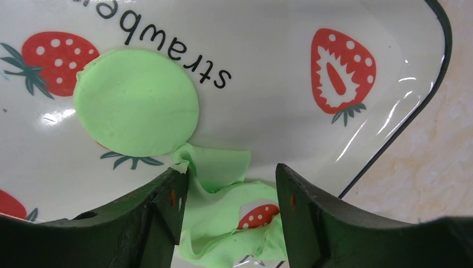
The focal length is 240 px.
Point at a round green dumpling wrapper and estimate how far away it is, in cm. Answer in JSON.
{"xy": [136, 101], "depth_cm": 13.3}
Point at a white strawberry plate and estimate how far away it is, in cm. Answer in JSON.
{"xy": [315, 72], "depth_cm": 15.6}
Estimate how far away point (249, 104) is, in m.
0.15
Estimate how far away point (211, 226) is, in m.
0.18
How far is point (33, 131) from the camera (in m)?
0.14
